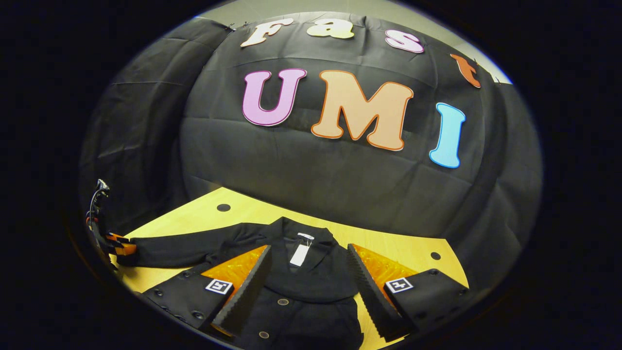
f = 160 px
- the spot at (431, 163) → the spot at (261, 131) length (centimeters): 71.8
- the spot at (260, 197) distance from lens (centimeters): 72.8
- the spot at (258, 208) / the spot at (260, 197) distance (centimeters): 12.2
